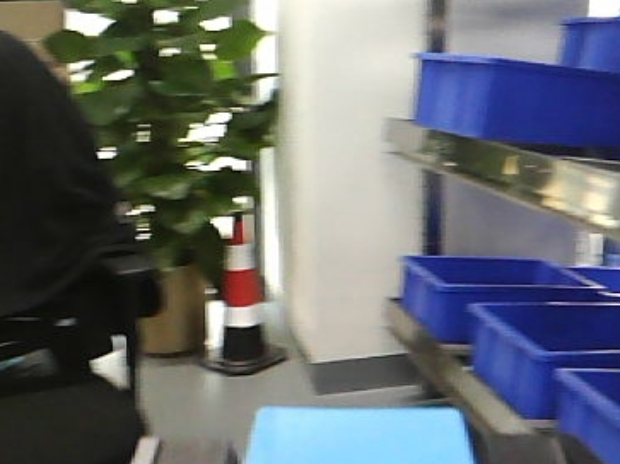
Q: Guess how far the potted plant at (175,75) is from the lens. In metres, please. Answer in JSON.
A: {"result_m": 2.59}
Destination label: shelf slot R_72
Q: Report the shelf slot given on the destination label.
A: The destination is shelf slot R_72.
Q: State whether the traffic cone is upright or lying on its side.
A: Upright
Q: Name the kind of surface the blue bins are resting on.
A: Metal shelves
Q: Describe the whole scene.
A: An indoor area has blue plastic bins on metal shelves to the right and a leafy potted plant beside a red, white and black traffic cone to the left. A white pillar stands between them on a grey floor. A dark chair with something black over it is at the left edge, and a light blue flat object is at the bottom.
